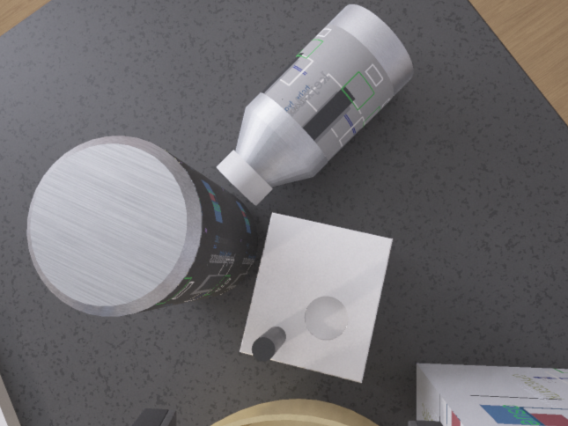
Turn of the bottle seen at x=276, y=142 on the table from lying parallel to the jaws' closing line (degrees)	47
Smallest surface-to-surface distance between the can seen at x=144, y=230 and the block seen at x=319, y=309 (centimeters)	1.4
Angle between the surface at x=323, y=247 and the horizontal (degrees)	0
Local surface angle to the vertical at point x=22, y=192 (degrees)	90
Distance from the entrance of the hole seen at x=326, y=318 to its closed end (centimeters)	0.4
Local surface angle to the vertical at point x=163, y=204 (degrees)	90
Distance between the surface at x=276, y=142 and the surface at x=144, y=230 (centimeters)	9.5
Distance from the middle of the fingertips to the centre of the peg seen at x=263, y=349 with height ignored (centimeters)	2.0
